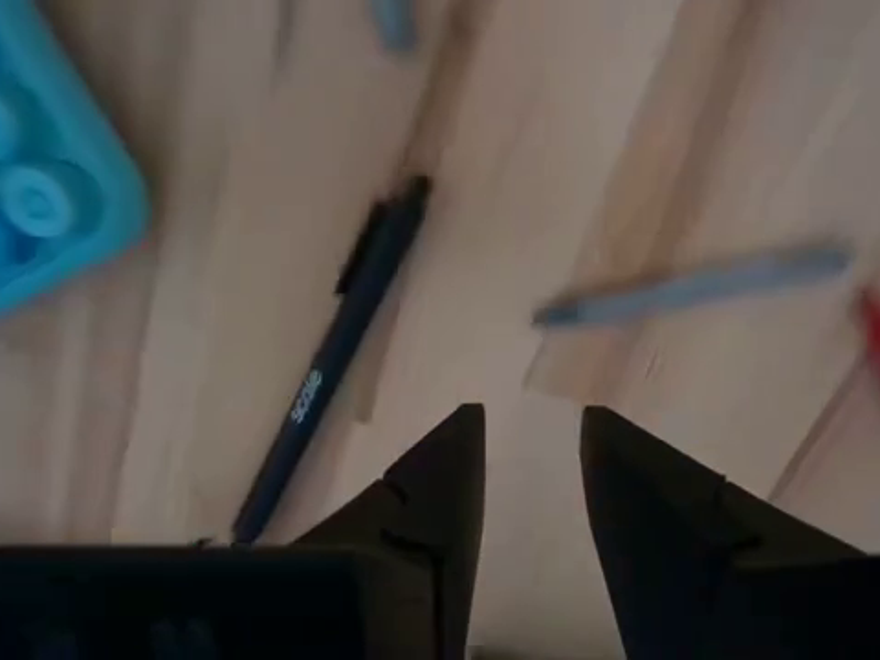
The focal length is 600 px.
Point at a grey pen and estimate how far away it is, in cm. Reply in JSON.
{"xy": [798, 266], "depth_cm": 16.6}
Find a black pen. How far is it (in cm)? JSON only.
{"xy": [398, 213], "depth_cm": 15.9}
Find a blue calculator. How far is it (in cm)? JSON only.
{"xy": [22, 200], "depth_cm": 13.5}
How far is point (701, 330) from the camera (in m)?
0.176
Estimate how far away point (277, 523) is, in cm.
20.3
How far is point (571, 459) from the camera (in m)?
0.194
